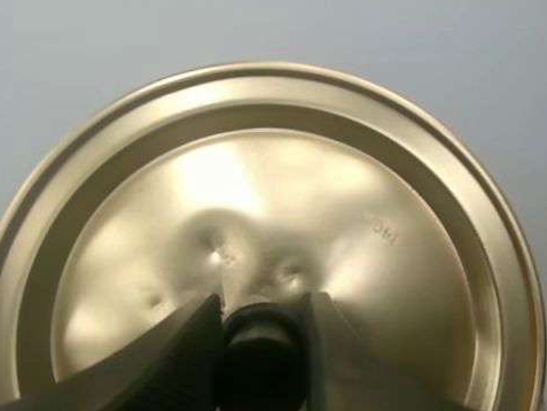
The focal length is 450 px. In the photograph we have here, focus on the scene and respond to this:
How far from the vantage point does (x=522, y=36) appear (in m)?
0.37

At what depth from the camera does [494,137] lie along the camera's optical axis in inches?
15.77

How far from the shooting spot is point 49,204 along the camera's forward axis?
15.1 cm

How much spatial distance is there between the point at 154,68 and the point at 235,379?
12.03 inches

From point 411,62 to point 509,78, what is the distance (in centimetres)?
9.5

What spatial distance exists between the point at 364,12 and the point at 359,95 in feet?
0.80

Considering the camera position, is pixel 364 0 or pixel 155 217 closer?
pixel 155 217

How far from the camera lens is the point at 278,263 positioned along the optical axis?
5.82 inches

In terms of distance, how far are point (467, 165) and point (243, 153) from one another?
0.248ft

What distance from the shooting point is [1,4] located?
1.133 ft

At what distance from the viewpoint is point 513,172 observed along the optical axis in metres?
0.41

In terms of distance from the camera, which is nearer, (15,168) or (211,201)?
(211,201)

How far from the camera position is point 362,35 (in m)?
0.36

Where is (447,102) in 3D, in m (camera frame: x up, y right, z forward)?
(0.092, 0.156, 0.387)

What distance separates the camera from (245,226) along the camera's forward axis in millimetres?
149

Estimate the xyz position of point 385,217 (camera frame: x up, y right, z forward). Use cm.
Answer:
(-0.4, 3.8, 14.9)

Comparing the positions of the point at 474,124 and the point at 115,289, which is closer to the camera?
the point at 115,289

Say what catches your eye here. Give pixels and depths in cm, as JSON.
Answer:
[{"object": "gold lid", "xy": [282, 200], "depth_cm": 15.0}]
